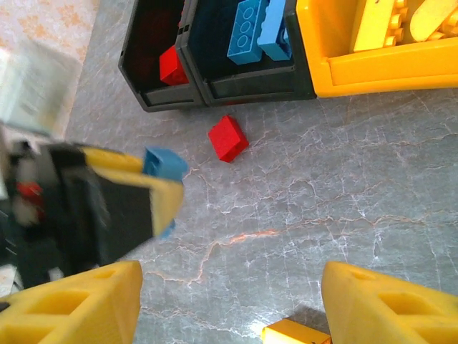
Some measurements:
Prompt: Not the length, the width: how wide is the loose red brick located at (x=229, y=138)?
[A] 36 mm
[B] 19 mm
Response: [A] 36 mm

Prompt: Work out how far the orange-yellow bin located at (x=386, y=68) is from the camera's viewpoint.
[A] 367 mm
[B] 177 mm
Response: [B] 177 mm

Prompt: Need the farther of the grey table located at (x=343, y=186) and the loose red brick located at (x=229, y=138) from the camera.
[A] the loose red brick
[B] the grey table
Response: [A] the loose red brick

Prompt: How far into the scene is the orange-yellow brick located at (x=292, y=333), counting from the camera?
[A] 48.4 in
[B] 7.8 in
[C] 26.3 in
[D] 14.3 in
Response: [B] 7.8 in

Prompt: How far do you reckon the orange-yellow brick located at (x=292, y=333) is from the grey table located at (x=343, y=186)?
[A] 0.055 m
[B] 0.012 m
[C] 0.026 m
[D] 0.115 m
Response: [D] 0.115 m

